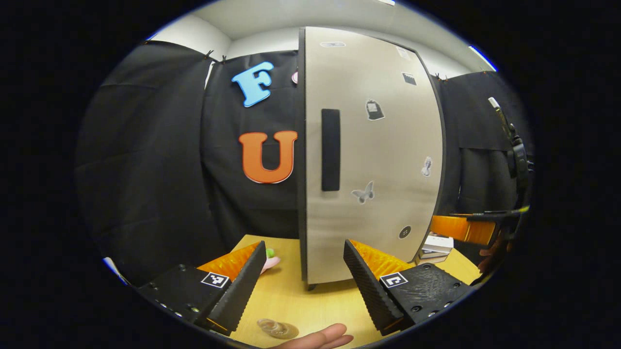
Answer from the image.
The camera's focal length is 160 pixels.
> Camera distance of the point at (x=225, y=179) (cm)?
73.6
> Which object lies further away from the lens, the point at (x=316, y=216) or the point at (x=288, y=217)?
point at (x=288, y=217)
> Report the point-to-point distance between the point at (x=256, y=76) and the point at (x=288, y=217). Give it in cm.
92.5
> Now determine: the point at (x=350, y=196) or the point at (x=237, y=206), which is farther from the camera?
point at (x=237, y=206)
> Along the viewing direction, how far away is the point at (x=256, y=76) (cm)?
68.5
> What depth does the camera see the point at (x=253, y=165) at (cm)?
73.8
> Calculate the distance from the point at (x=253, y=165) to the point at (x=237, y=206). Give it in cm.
27.0
